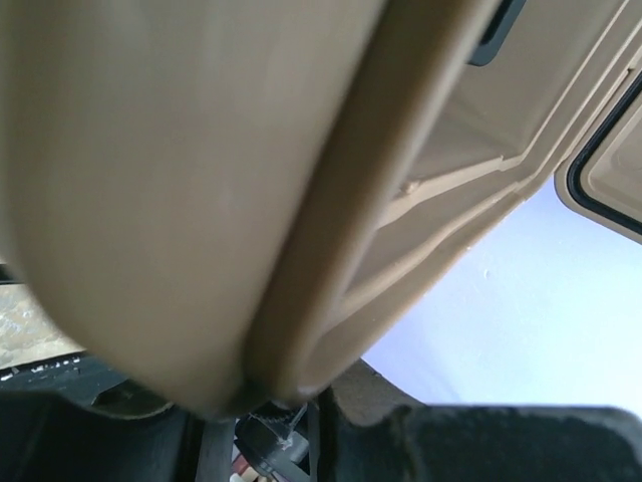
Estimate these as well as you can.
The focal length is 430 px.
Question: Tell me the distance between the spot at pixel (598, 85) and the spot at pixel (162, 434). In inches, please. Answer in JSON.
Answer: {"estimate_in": 8.9}

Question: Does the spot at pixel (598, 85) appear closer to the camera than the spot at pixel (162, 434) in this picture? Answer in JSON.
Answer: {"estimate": false}

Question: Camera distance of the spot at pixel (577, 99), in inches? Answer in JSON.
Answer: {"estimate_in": 7.9}

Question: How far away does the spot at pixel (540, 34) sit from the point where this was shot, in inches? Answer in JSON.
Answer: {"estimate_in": 7.8}

